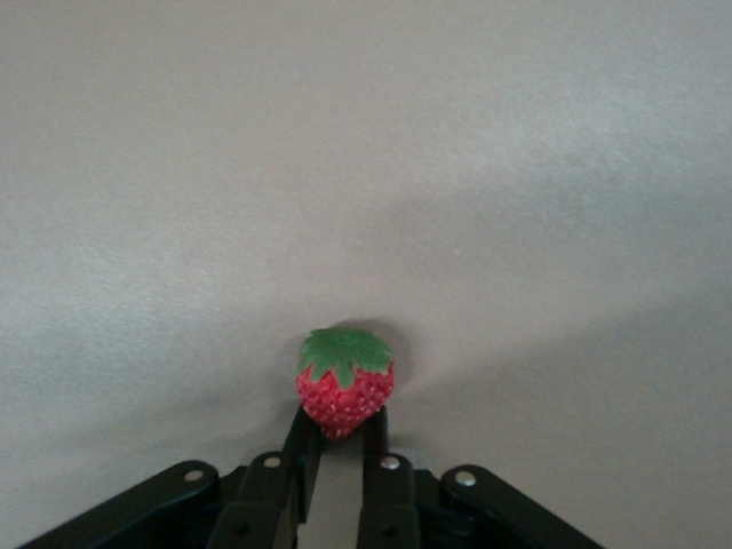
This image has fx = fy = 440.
Input: Looking at the strawberry, how wide is it?
Output: 3.0cm
Input: What's the distance from my viewpoint to the strawberry?
Output: 13.4cm
